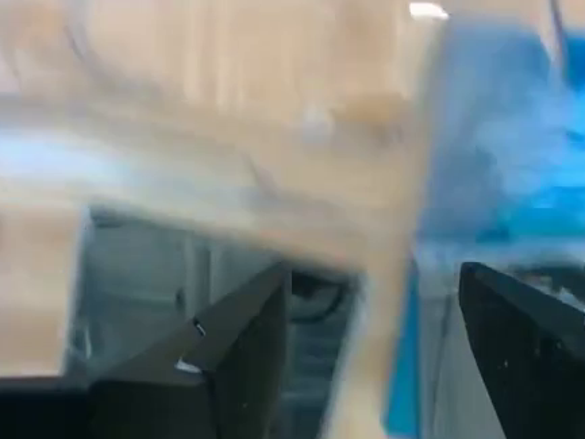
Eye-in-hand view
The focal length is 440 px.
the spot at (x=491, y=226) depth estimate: 17.0 cm.
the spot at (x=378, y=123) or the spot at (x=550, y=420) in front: The spot at (x=550, y=420).
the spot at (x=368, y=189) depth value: 18.2 cm.
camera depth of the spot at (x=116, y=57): 19.1 cm.
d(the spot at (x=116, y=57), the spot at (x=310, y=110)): 8.4 cm.
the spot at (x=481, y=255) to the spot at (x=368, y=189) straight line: 5.4 cm.
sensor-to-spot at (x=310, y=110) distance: 18.0 cm.
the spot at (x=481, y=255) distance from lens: 17.3 cm.
